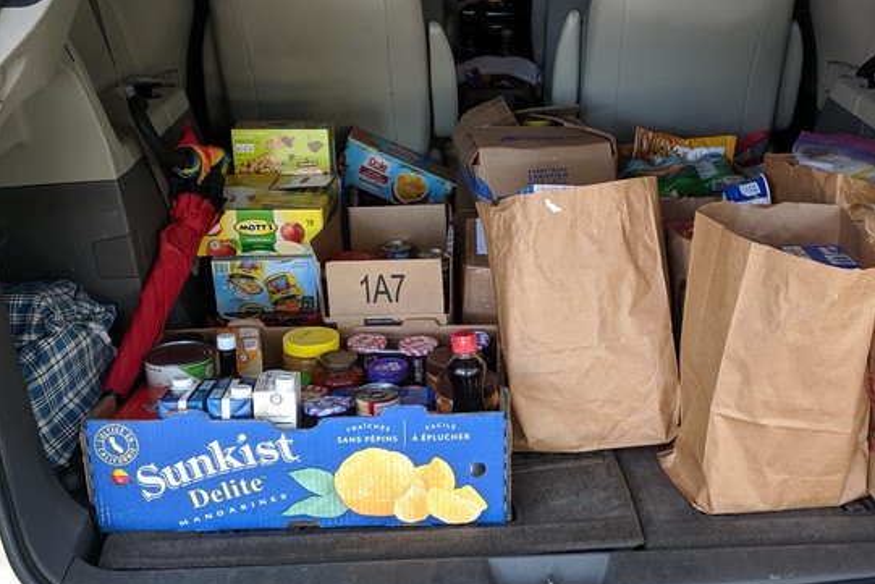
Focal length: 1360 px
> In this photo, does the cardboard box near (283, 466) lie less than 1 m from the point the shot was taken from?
no
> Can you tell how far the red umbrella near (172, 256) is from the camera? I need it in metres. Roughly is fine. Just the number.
2.1
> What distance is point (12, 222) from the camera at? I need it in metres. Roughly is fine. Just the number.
1.9
